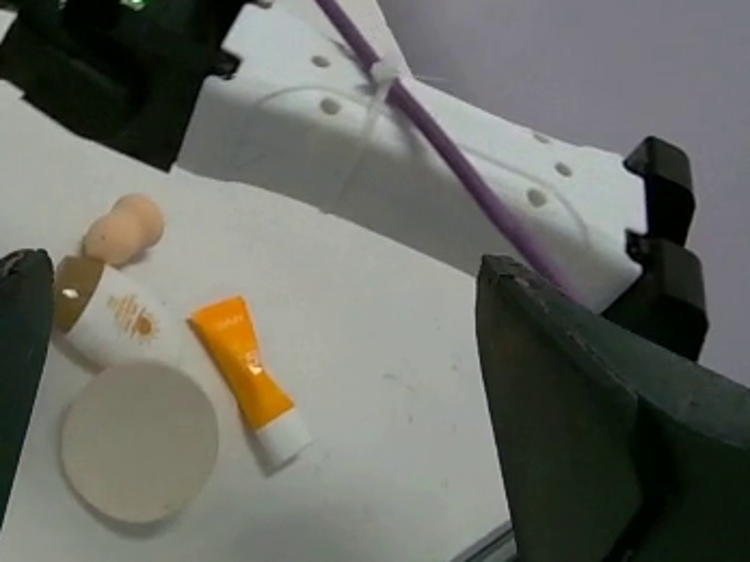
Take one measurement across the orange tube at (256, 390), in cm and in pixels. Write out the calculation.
Real size ≈ 11.5 cm
Endpoints: (214, 305), (291, 460)
Size in pixels = √((291 - 214)² + (460 - 305)²) = 173 px
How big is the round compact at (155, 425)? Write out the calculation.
Real size ≈ 8.8 cm
Endpoints: (83, 498), (196, 385)
Size in pixels = √((196 - 83)² + (498 - 385)²) = 160 px
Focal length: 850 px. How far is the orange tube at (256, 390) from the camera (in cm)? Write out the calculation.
Distance from the camera = focal length × real size / size in pixels = 850 × 11.5 / 173 = 56.5 cm
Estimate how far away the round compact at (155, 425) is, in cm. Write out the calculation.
Distance from the camera = focal length × real size / size in pixels = 850 × 8.8 / 160 = 46.8 cm
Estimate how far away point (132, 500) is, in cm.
47.3
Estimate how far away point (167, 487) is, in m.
0.475
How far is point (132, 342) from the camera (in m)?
0.523
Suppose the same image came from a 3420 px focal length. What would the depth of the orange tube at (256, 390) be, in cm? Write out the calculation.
Distance from the camera = focal length × real size / size in pixels = 3420 × 11.5 / 173 = 227.3 cm
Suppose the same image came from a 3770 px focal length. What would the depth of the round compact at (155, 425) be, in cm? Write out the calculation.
Distance from the camera = focal length × real size / size in pixels = 3770 × 8.8 / 160 = 207.3 cm
